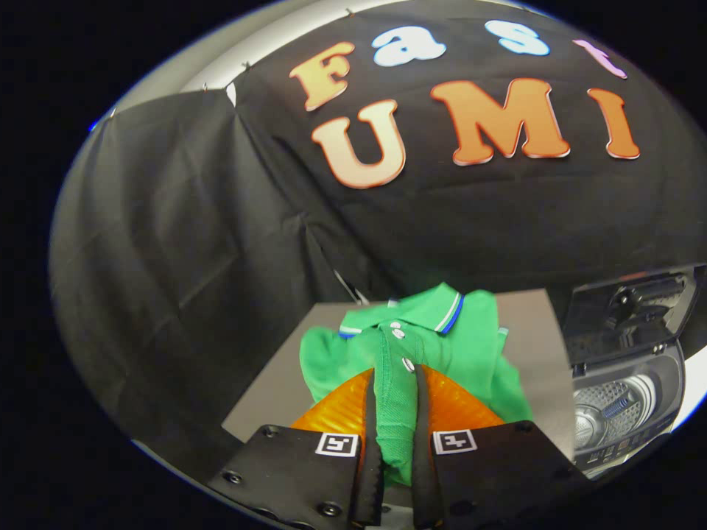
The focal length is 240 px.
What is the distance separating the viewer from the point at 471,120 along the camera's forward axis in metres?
0.544

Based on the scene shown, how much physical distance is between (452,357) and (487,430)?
0.184 m

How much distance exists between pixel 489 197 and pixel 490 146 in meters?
0.197

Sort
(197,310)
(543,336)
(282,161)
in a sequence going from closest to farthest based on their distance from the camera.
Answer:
(543,336)
(197,310)
(282,161)

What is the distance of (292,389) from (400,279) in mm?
817

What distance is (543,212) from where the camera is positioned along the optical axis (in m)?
0.592

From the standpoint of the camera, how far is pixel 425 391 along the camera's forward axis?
0.328 ft

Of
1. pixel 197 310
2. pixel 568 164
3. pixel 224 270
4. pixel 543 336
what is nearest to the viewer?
pixel 543 336

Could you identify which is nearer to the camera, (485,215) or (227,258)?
(485,215)

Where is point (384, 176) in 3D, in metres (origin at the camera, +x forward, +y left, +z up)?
(0.798, -0.099, 0.361)

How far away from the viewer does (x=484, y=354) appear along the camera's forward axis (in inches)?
8.27

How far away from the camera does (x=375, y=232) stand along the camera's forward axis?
37.92 inches

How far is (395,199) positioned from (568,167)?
63.0 centimetres

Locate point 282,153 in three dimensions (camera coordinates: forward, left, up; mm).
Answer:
(917, 330, 551)

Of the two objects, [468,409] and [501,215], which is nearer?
[468,409]

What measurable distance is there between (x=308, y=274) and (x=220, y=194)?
55.5 centimetres

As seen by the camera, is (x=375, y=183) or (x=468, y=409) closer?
(x=468, y=409)

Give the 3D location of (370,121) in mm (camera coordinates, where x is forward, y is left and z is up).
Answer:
(692, -30, 569)

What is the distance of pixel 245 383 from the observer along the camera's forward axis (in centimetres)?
77.8

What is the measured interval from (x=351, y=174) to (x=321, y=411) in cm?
89.3

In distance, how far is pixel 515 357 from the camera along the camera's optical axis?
213mm

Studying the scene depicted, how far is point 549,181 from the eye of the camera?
0.528 meters

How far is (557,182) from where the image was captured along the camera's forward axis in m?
0.512
